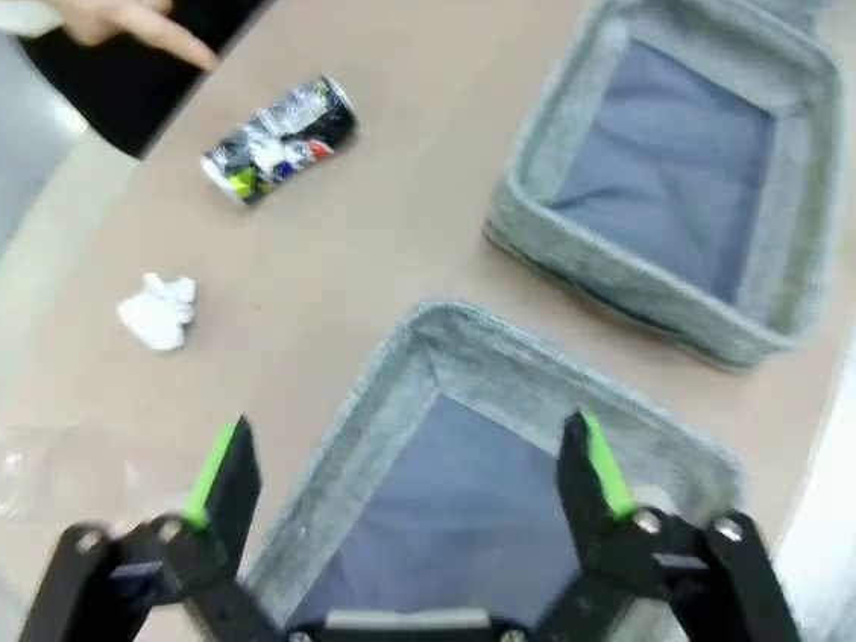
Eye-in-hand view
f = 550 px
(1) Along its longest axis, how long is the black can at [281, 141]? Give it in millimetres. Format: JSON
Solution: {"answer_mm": 113}
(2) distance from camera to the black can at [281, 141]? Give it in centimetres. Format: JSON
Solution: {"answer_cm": 39.1}
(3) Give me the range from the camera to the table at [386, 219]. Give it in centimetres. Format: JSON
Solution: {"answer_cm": 39.9}
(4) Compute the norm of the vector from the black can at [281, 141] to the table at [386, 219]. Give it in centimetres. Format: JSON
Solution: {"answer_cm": 9.6}
